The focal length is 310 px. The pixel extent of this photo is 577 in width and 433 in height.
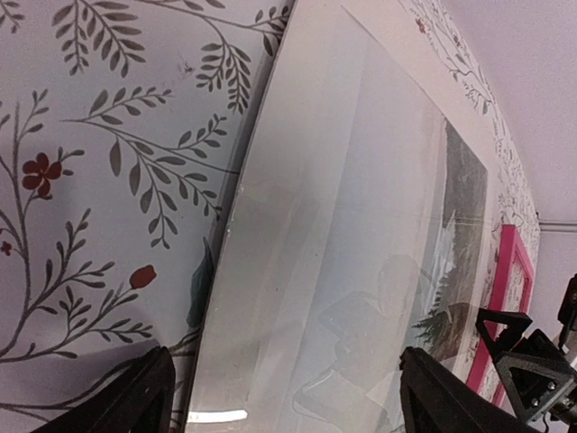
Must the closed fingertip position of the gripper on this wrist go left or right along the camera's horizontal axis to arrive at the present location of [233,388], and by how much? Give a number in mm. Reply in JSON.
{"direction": "left", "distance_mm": 22}

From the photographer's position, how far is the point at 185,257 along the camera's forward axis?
0.103m

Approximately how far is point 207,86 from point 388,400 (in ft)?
0.728

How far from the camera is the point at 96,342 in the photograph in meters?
0.083

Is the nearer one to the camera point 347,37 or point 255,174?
point 255,174

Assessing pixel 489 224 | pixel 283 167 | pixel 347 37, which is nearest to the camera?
pixel 283 167

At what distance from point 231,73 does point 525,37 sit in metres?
0.379

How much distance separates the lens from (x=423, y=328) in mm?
204

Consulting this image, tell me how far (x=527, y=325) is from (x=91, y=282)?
399mm

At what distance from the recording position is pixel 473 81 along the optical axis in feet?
0.940

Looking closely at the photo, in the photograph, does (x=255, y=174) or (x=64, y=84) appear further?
(x=255, y=174)

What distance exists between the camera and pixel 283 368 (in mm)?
129

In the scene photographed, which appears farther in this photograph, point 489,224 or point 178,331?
point 489,224

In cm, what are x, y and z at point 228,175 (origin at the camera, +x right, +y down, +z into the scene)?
(-2.1, -1.4, 11.3)

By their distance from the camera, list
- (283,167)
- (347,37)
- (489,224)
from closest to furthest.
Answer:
1. (283,167)
2. (347,37)
3. (489,224)

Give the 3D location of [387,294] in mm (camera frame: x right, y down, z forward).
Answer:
(61, 49, 173)

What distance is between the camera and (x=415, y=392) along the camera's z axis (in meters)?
0.079

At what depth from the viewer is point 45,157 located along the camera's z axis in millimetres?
74

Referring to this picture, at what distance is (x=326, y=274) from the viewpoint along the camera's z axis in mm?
143

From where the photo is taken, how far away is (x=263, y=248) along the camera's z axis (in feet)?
0.401

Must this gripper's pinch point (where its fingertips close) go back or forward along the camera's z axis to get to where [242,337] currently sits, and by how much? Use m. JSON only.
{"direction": "forward", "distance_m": 0.022}

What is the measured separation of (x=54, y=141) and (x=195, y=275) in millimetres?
67

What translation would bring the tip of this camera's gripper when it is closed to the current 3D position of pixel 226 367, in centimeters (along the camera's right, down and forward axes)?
(-2.4, 1.1, 1.8)

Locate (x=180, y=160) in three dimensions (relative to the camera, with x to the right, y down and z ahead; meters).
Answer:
(-0.036, -0.018, 0.101)

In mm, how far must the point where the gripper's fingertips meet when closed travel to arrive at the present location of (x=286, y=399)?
53

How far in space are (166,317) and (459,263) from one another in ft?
0.801

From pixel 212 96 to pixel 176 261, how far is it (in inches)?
2.41
